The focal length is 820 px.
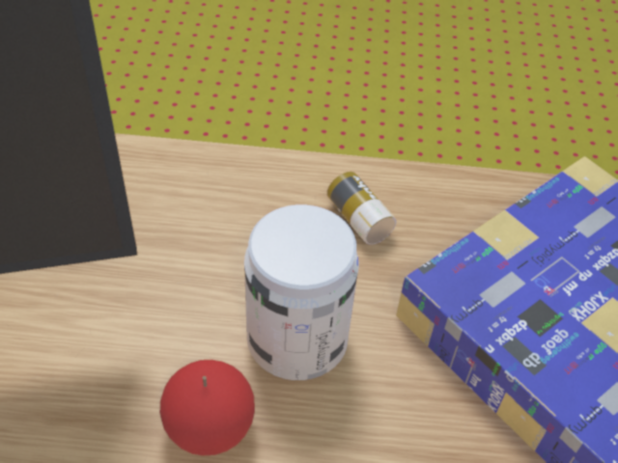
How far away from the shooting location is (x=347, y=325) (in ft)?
1.973

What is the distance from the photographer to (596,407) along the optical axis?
56.3 centimetres

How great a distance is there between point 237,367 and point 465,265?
19.3 centimetres

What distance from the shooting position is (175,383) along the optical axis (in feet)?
1.836

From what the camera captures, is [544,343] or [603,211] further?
[603,211]

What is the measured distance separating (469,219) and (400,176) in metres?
0.078

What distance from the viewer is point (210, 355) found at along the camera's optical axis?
25.13 inches

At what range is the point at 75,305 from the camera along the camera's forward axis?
2.174 ft

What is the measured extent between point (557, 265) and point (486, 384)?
112mm

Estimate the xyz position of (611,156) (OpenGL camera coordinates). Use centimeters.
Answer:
(69.7, 17.2, -189.2)

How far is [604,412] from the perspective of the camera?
0.561 meters

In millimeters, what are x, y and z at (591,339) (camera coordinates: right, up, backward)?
(206, -78, -598)

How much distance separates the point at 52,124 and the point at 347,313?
239 millimetres

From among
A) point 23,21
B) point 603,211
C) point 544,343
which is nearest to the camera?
point 23,21

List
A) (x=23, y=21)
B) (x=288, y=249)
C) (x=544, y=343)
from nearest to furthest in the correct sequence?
(x=23, y=21) → (x=288, y=249) → (x=544, y=343)

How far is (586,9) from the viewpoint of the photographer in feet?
7.414

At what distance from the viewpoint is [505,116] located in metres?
1.966

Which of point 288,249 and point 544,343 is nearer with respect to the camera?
point 288,249

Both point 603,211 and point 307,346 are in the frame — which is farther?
point 603,211

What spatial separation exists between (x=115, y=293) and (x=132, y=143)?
175 millimetres

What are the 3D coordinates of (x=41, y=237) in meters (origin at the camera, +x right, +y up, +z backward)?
(-0.179, -0.004, -0.550)

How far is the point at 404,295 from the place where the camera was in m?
0.642

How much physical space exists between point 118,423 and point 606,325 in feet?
1.200
